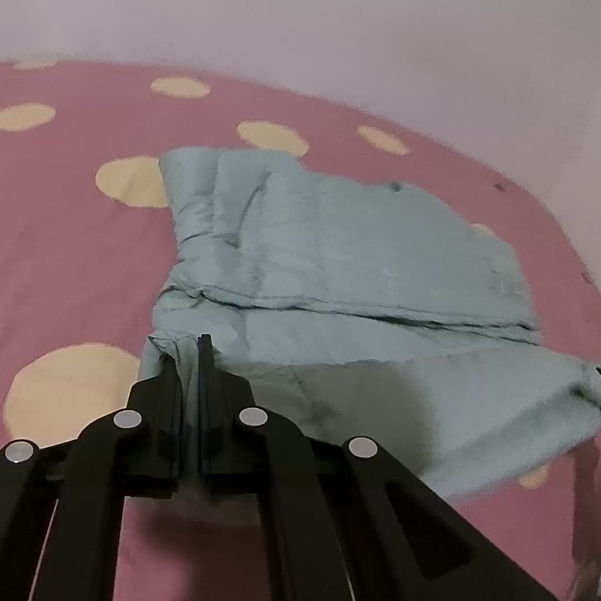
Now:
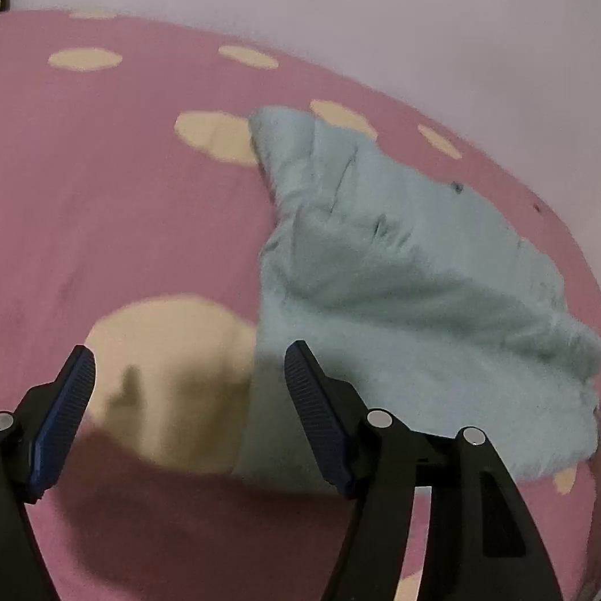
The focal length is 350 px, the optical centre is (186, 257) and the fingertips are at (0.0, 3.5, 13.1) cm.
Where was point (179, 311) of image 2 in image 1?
[85, 358]
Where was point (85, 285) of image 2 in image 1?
[12, 340]
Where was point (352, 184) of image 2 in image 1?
[258, 214]
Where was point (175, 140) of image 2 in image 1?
[96, 192]
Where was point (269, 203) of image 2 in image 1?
[173, 246]
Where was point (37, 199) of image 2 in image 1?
out of view
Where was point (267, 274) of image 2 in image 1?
[161, 316]
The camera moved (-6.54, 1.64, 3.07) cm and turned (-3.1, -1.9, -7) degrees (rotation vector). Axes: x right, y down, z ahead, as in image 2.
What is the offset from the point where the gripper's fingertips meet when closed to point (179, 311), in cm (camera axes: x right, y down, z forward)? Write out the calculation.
Match in image 1: (85, 358)
Lens distortion: too large to triangulate
Depth ~ 20.1 cm
Right of the camera = (x - centre x) * depth / focal length = (179 - 186) * 20.1 / 350 = -0.4 cm
Down from the camera = (y - centre y) * depth / focal length = (311 - 257) * 20.1 / 350 = 3.1 cm
From the fingertips = (right, down, depth) - fingertips = (-0.4, 3.1, 20.1) - (0.0, 3.5, 13.1) = (-0.4, -0.4, 7.0) cm
Between the fingers? no
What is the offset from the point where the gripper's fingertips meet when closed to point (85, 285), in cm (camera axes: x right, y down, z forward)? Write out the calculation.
Match in image 1: (12, 340)
Lens distortion: too large to triangulate
Depth ~ 20.2 cm
Right of the camera ~ -6.0 cm
Down from the camera ~ 1.7 cm
From the fingertips = (right, down, depth) - fingertips = (-6.0, 1.7, 20.2) - (0.0, 3.5, 13.1) = (-6.0, -1.8, 7.1) cm
Between the fingers? no
